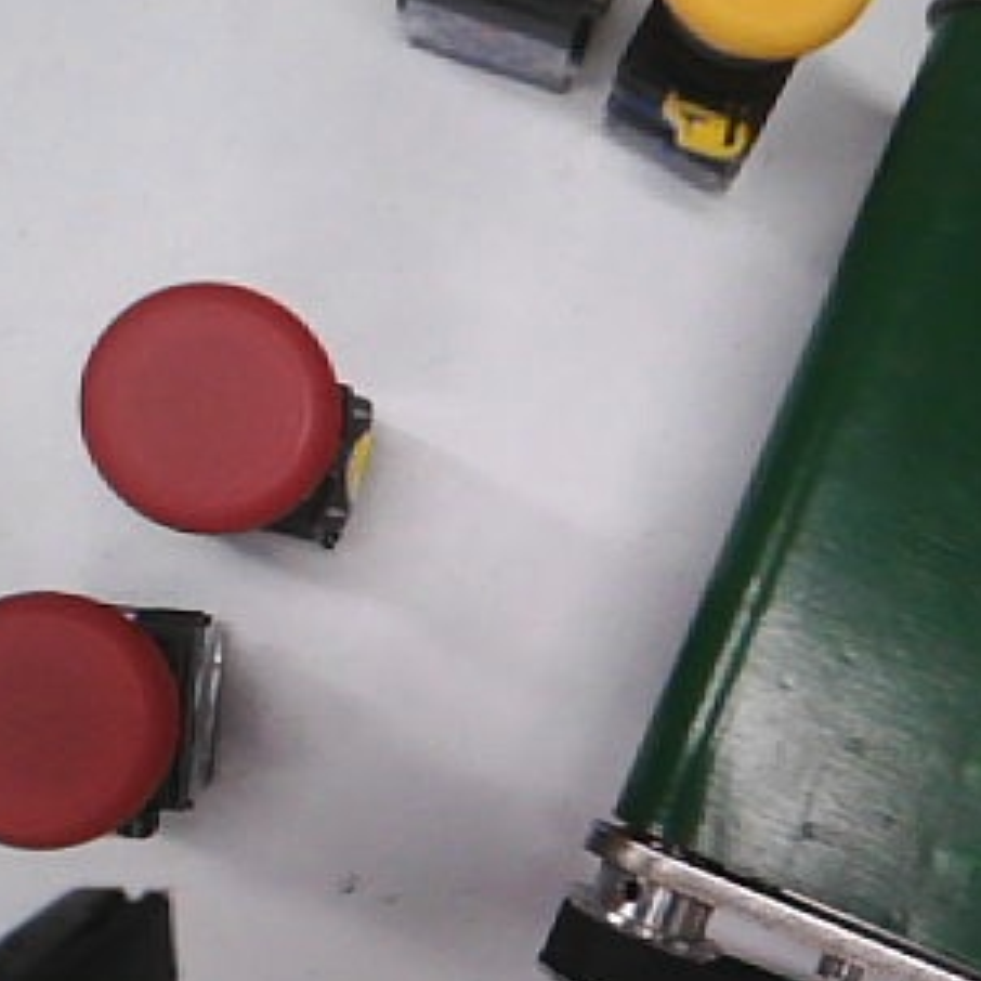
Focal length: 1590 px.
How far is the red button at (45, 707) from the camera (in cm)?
23.8
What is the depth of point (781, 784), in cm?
25.4
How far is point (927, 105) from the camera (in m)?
0.266
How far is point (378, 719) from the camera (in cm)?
31.6
